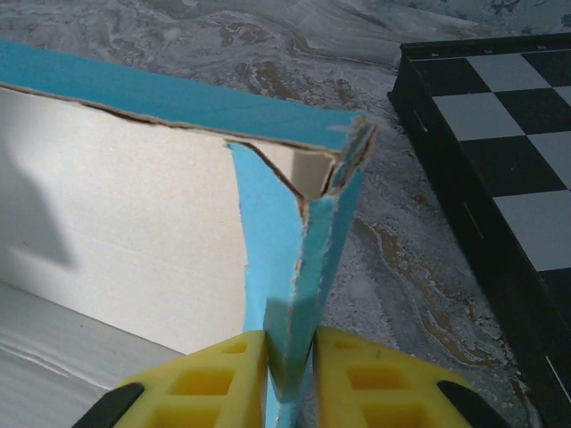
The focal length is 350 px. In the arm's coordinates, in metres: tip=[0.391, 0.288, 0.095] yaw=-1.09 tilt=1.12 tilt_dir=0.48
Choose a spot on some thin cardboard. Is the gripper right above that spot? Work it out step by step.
Thin cardboard: at (105, 250)
Spot straight below the gripper: (290, 346)
Offset right in the image ~ -0.064 m
Offset up in the image ~ 0.037 m
Image right, in the arm's axes = (cos(yaw), sin(yaw)) = (cos(-1.09), sin(-1.09)) = (0.462, -0.887)
Image up, in the arm's axes = (-sin(yaw), cos(yaw)) = (0.887, 0.462)
Move = offset right * image right + offset up * image up = -0.064 * (0.462, -0.887) + 0.037 * (0.887, 0.462) = (0.003, 0.074) m
Goal = tip + move = (0.391, 0.288) + (0.003, 0.074) = (0.394, 0.362) m
Length of the move = sqrt(0.003**2 + 0.074**2) = 0.074 m
Lined up (within 0.02 m)? 0.074 >= 0.02, so no
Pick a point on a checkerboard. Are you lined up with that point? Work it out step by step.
Checkerboard: at (483, 106)
Spot straight below the gripper: (290, 346)
Offset right in the image ~ 0.118 m
Offset up in the image ~ 0.147 m
Image right, in the arm's axes = (cos(yaw), sin(yaw)) = (cos(-1.09), sin(-1.09)) = (0.462, -0.887)
Image up, in the arm's axes = (-sin(yaw), cos(yaw)) = (0.887, 0.462)
Move = offset right * image right + offset up * image up = 0.118 * (0.462, -0.887) + 0.147 * (0.887, 0.462) = (0.185, -0.037) m
Goal = tip + move = (0.391, 0.288) + (0.185, -0.037) = (0.576, 0.251) m
Length of the move = sqrt(0.185**2 + (-0.037)**2) = 0.189 m
Lined up (within 0.02 m)? 0.189 >= 0.02, so no
